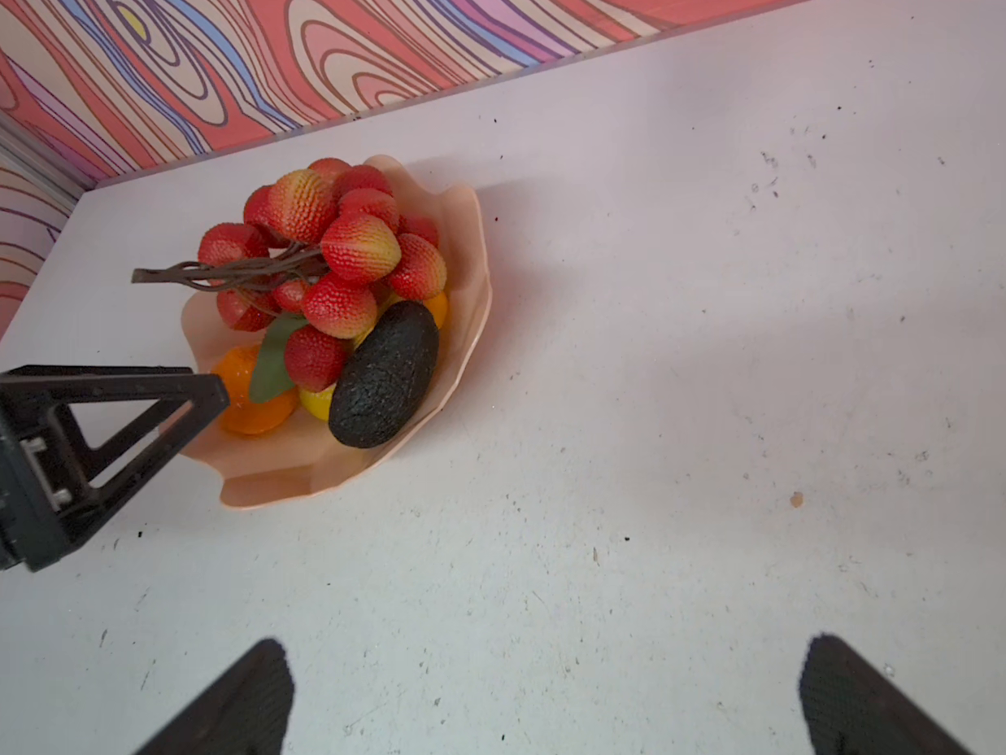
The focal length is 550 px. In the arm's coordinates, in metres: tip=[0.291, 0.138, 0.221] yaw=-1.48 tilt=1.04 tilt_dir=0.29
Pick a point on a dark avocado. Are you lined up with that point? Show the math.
Dark avocado: pixel (382, 386)
Spot straight below the gripper: (676, 690)
Offset right in the picture ≈ -0.149 m
Offset up in the picture ≈ 0.151 m
Picture right, in the arm's axes = (cos(yaw), sin(yaw)) = (cos(-1.48), sin(-1.48)) = (0.091, -0.996)
Picture up, in the arm's axes = (-sin(yaw), cos(yaw)) = (0.996, 0.091)
Move = offset right × picture right + offset up × picture up = -0.149 × (0.091, -0.996) + 0.151 × (0.996, 0.091) = (0.137, 0.162) m
Target = tip + move = (0.291, 0.138) + (0.137, 0.162) = (0.428, 0.300) m
Length of the move = √(0.137² + 0.162²) = 0.212 m
Lined up (within 0.02 m)? 0.212 ≥ 0.02, so no
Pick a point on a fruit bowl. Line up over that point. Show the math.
Fruit bowl: pixel (285, 464)
Spot straight below the gripper: (676, 690)
Offset right in the picture ≈ -0.238 m
Offset up in the picture ≈ 0.125 m
Picture right, in the arm's axes = (cos(yaw), sin(yaw)) = (cos(-1.48), sin(-1.48)) = (0.091, -0.996)
Picture up, in the arm's axes = (-sin(yaw), cos(yaw)) = (0.996, 0.091)
Move = offset right × picture right + offset up × picture up = -0.238 × (0.091, -0.996) + 0.125 × (0.996, 0.091) = (0.103, 0.248) m
Target = tip + move = (0.291, 0.138) + (0.103, 0.248) = (0.394, 0.386) m
Length of the move = √(0.103² + 0.248²) = 0.269 m
Lined up before the move (within 0.02 m)? 0.269 ≥ 0.02, so no
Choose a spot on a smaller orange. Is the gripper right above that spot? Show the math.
Smaller orange: pixel (252, 416)
Spot straight below the gripper: (676, 690)
Offset right in the picture ≈ -0.254 m
Offset up in the picture ≈ 0.152 m
Picture right, in the arm's axes = (cos(yaw), sin(yaw)) = (cos(-1.48), sin(-1.48)) = (0.091, -0.996)
Picture up, in the arm's axes = (-sin(yaw), cos(yaw)) = (0.996, 0.091)
Move = offset right × picture right + offset up × picture up = -0.254 × (0.091, -0.996) + 0.152 × (0.996, 0.091) = (0.128, 0.267) m
Target = tip + move = (0.291, 0.138) + (0.128, 0.267) = (0.419, 0.405) m
Length of the move = √(0.128² + 0.267²) = 0.296 m
Lined up (within 0.02 m)? 0.296 ≥ 0.02, so no
